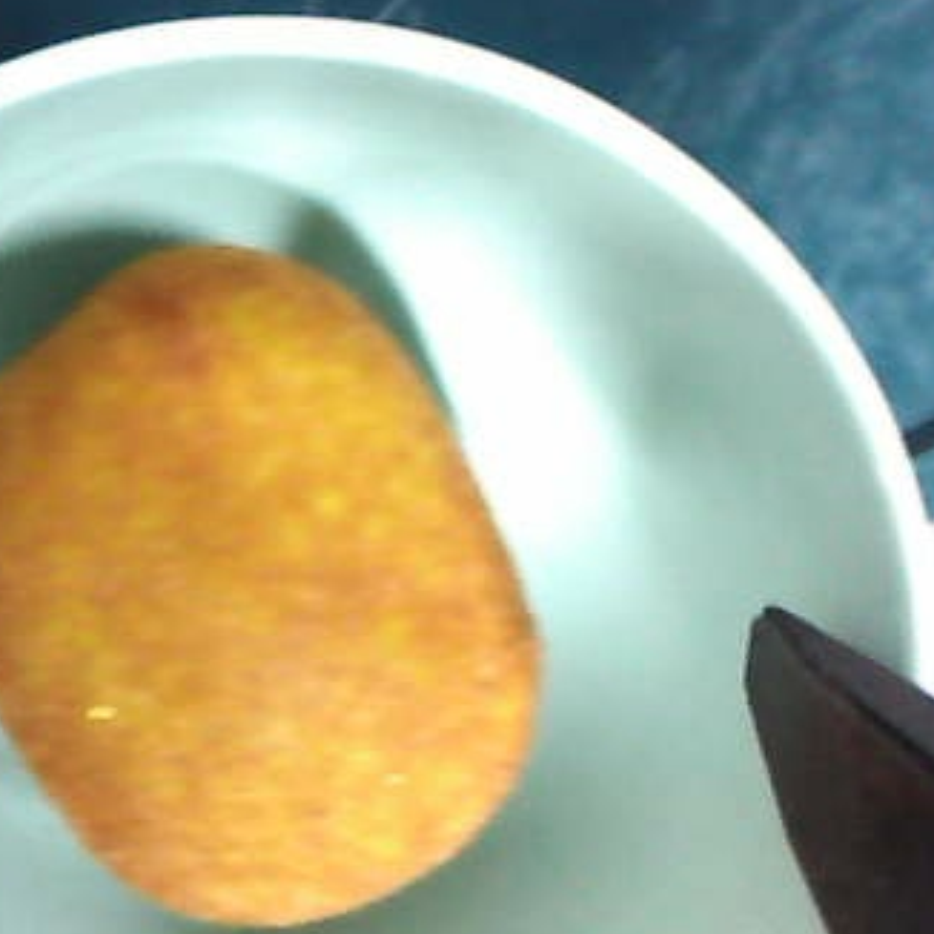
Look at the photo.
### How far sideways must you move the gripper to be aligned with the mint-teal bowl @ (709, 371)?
right: 4.1 centimetres

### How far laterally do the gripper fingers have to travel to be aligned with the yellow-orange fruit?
left: 0.7 centimetres

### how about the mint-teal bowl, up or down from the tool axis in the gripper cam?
up

